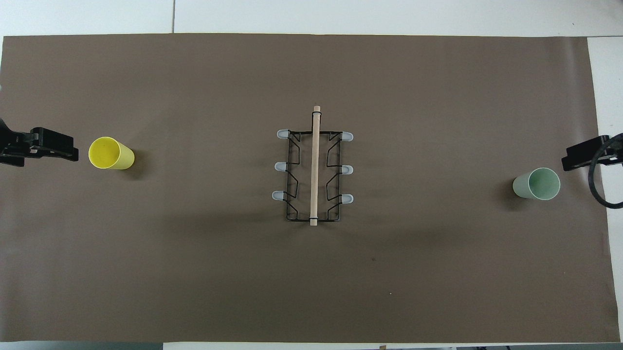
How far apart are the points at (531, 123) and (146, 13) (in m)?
1.075
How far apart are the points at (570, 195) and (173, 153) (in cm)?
101.9
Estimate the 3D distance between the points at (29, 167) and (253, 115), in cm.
59.2
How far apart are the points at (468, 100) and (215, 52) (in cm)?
68.4
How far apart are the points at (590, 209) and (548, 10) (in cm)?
54.8
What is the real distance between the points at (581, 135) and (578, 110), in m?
0.067
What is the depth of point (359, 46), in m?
0.891
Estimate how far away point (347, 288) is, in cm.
82.6
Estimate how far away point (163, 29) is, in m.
0.900
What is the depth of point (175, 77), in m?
0.885
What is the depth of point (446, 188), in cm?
85.1
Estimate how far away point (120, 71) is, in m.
0.886
